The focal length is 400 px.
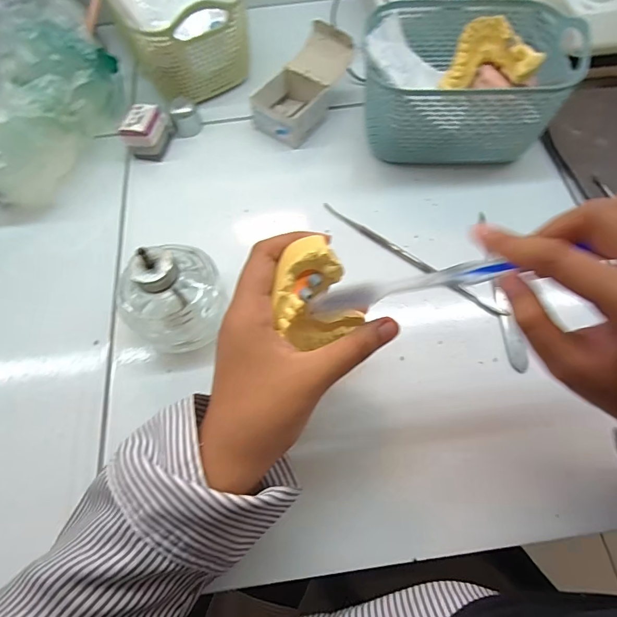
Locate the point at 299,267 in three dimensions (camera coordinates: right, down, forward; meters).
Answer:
(-0.005, -0.022, 0.219)

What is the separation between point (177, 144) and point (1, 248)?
0.910ft

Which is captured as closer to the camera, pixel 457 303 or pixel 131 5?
pixel 457 303

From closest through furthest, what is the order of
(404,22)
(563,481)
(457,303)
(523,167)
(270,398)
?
(270,398) → (563,481) → (457,303) → (523,167) → (404,22)

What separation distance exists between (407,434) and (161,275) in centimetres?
19.8

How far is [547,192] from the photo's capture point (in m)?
0.36

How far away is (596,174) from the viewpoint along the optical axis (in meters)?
0.36

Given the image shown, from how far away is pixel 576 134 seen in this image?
37.9 cm

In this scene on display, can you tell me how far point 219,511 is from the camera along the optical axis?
18.4 centimetres

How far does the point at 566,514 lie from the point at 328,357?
0.19 meters

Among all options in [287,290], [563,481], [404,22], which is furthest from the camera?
[404,22]

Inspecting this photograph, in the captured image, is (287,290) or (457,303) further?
(457,303)

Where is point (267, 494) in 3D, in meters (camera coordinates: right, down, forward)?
(-0.020, 0.091, 0.195)

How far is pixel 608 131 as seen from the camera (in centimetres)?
38.1

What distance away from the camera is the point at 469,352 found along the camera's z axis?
29.9 centimetres

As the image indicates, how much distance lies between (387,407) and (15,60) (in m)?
0.40

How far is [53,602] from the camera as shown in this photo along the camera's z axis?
18.1cm

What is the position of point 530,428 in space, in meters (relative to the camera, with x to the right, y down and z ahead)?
(0.153, 0.083, 0.276)

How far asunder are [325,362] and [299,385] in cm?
1.8

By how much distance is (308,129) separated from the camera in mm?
387

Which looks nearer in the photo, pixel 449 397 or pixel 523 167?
pixel 449 397

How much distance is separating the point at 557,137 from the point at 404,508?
36.1 centimetres

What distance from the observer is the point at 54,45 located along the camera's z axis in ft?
1.06
